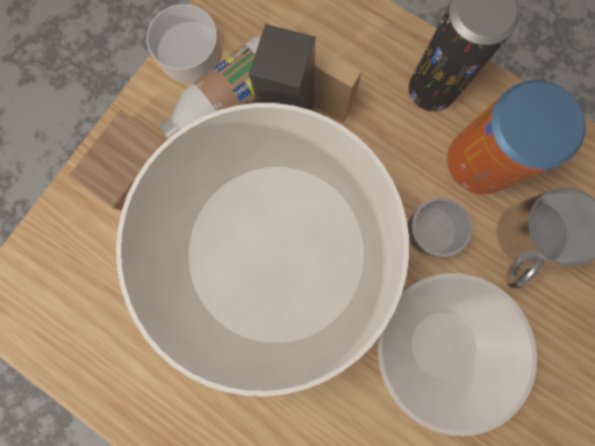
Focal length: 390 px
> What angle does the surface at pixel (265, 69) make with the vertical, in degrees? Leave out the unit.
90
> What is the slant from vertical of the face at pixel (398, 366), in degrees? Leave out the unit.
46
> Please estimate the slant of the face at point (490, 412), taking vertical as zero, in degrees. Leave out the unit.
45
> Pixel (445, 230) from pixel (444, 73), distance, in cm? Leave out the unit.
15.4
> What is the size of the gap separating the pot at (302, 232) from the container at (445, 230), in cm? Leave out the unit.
3.7
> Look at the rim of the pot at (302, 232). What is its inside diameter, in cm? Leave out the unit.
20.3
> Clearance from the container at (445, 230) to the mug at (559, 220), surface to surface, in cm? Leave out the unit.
3.7
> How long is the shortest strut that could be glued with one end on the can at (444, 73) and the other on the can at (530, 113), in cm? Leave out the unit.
3.0
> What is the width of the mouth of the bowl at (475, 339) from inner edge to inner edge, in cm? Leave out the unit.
13.4
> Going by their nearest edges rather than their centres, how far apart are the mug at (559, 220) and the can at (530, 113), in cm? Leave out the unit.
1.8
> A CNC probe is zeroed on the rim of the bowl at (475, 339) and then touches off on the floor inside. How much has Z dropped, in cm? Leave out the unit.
3.4
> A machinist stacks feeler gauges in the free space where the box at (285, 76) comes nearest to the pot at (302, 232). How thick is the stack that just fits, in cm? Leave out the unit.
1.0
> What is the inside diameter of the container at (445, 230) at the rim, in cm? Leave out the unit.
5.2
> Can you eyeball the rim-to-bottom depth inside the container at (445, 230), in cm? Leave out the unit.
3.0
